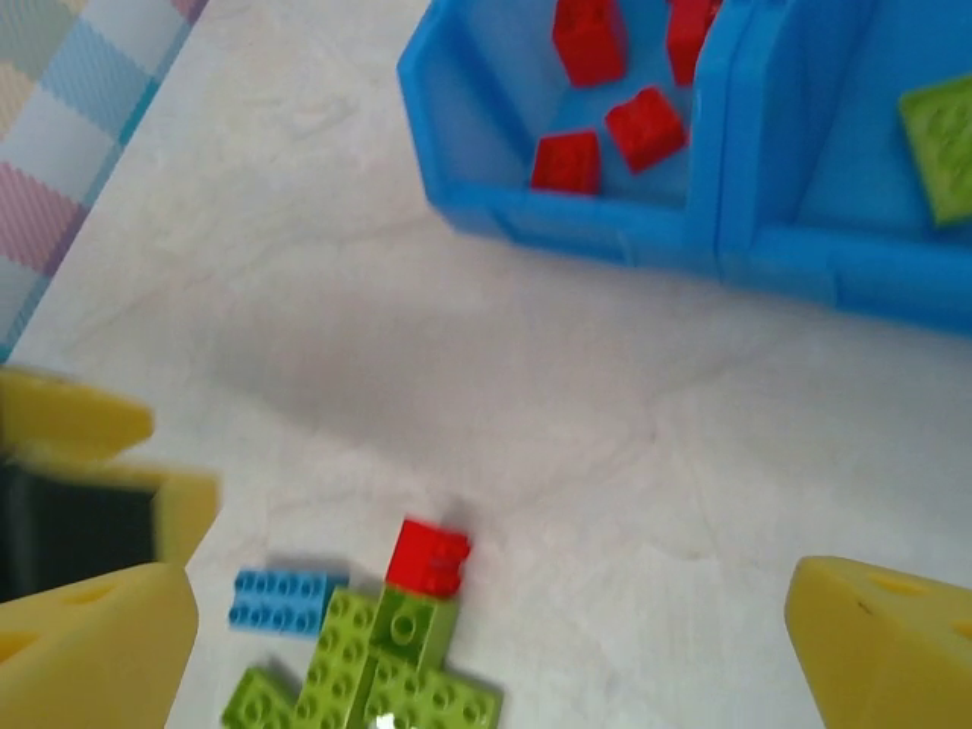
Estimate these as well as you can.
Input: Tapping the small light blue brick at pixel (275, 600) on its left side as the camera sees it: will that move the small light blue brick at pixel (275, 600) away from the lime green brick at pixel (936, 113)?
Output: no
Input: In a 180-degree rotated copy of this photo, is the gripper to the left of the lime green brick at pixel (936, 113)?
Output: no
Input: To make the centring error on the small light blue brick at pixel (275, 600) worse, should the camera be rotated left or right?
Output: right
